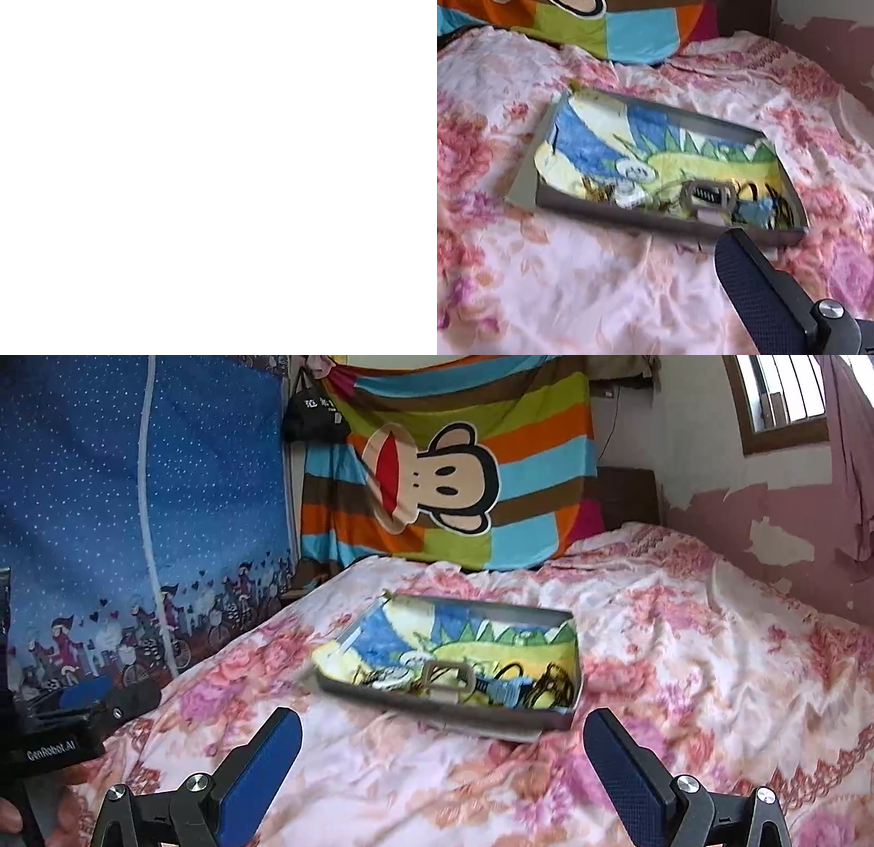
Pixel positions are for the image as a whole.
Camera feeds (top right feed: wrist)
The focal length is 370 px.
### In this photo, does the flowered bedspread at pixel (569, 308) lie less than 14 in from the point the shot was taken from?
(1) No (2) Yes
2

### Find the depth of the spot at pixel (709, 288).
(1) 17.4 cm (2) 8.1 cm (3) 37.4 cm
3

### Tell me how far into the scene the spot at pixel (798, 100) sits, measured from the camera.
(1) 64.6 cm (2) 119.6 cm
2

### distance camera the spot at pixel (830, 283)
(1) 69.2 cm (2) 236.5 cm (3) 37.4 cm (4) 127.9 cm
3

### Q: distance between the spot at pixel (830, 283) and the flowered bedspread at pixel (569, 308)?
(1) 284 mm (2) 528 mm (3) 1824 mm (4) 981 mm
1

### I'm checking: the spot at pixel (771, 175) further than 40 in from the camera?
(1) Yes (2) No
2

